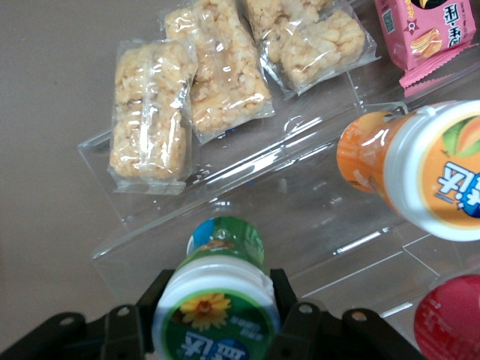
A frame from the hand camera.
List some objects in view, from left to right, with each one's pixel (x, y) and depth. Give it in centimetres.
wrapped rice cracker bar: [151, 143], 21.2 cm
wrapped rice cracker bar: [229, 89], 21.6 cm
wrapped rice cracker bar: [303, 44], 21.0 cm
clear plastic tray: [339, 246], 29.0 cm
pink snack packet: [421, 37], 19.7 cm
orange gum bottle: [424, 163], 10.6 cm

